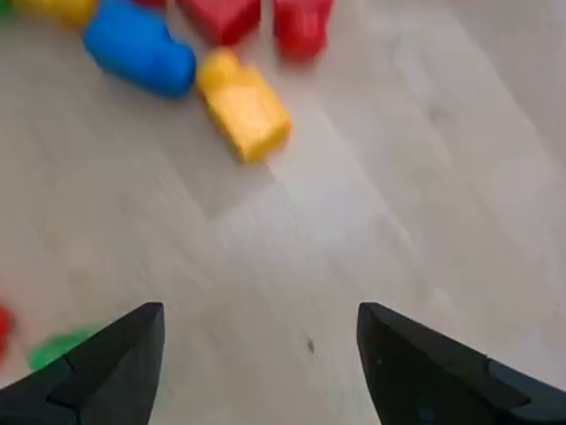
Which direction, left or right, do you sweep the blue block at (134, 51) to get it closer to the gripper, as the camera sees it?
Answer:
Right.
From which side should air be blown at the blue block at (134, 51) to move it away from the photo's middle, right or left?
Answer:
Right.
